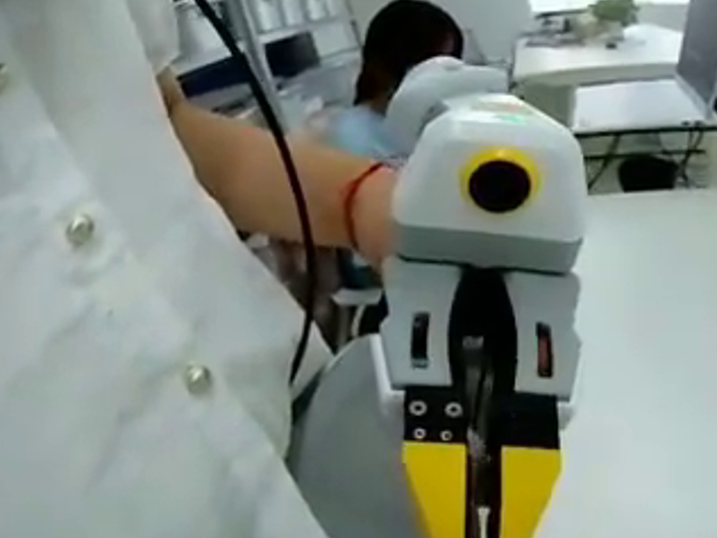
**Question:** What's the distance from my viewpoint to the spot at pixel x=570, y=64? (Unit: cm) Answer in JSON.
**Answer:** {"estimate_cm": 191}

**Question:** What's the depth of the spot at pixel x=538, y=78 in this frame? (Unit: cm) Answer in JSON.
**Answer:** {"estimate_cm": 190}

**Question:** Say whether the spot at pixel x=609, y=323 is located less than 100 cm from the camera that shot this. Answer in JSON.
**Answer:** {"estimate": true}

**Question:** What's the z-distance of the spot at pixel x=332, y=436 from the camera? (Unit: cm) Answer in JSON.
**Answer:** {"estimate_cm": 31}

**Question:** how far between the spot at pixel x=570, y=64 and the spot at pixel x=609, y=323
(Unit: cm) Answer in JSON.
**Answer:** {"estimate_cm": 188}

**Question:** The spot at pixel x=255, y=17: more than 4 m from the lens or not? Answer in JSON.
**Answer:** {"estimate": false}

